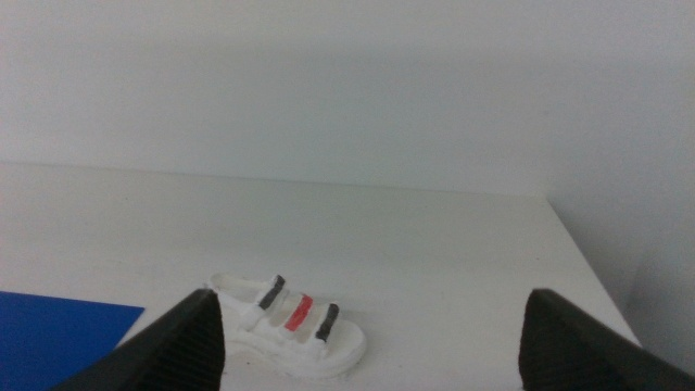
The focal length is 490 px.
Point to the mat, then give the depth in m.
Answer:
(60, 325), 0.385 m

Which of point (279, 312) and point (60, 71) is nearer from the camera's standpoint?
point (279, 312)

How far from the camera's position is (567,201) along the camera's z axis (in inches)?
25.59

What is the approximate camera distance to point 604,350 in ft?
0.29

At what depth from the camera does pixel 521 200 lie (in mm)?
642

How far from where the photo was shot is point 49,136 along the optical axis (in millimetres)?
668

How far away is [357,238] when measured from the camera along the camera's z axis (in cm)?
52.9

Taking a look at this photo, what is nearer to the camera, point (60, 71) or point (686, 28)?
point (686, 28)

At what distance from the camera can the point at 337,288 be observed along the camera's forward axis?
0.44 meters

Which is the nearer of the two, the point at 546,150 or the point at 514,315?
the point at 514,315

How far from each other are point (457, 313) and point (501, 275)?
8.3 centimetres

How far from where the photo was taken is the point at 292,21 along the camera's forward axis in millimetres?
586

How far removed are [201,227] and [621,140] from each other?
1.700 feet

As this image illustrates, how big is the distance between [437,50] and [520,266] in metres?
0.27

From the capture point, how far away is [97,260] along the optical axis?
47.8 cm

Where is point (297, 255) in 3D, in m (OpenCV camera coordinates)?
(-0.044, 0.058, 0.494)

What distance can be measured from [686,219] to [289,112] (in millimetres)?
509

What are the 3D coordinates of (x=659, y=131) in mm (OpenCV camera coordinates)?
(392, -81, 604)

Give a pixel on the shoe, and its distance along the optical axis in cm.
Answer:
(289, 324), 34.3 cm
